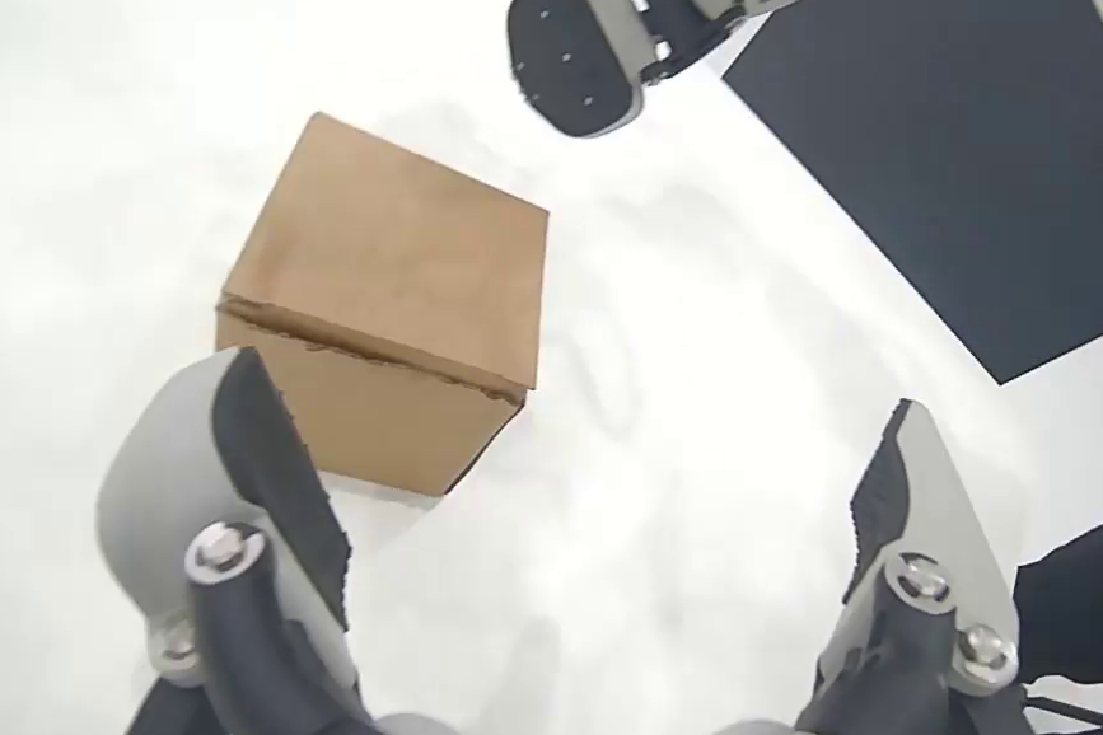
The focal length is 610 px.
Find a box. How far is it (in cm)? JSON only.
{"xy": [383, 281], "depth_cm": 16.4}
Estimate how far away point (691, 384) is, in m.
0.328
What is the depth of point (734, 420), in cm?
32.9
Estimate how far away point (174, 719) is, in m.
0.072
